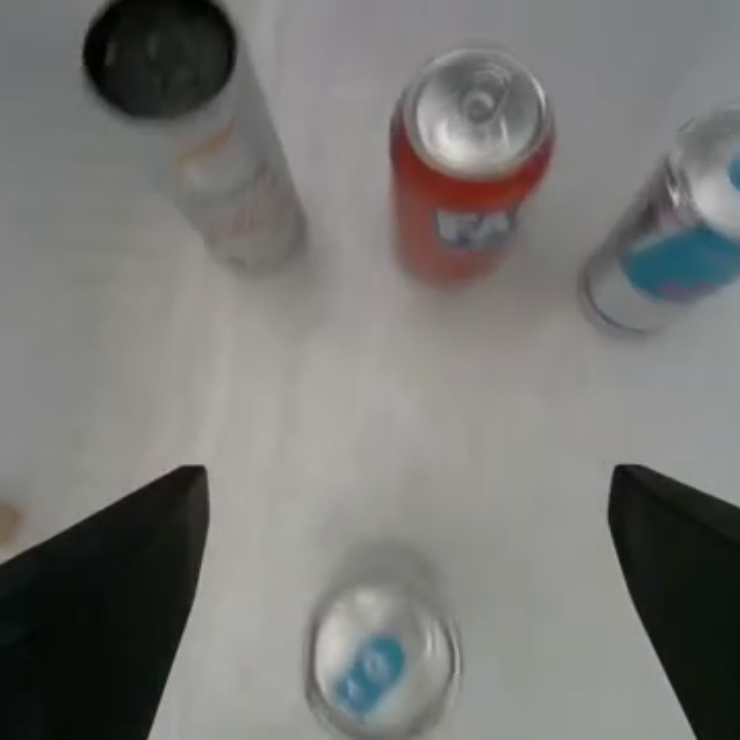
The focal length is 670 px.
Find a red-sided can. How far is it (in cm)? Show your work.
Pixel: (473, 122)
Opposite edges: (393, 166), (547, 166)
Apparent span = 547 - 393 = 154 px
True span ≈ 5.7 cm
Depth = focal length × true span / apparent span = 670 × 5.7 / 154 = 24.8 cm
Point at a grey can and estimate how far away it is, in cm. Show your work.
Pixel: (383, 650)
Opposite edges: (307, 642), (459, 642)
Apparent span = 459 - 307 = 152 px
True span ≈ 4.7 cm
Depth = focal length × true span / apparent span = 670 × 4.7 / 152 = 20.7 cm
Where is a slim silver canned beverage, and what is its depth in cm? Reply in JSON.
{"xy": [734, 196], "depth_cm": 22.0}
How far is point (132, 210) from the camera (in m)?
0.382
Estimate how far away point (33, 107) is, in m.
0.398
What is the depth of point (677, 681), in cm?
8.7
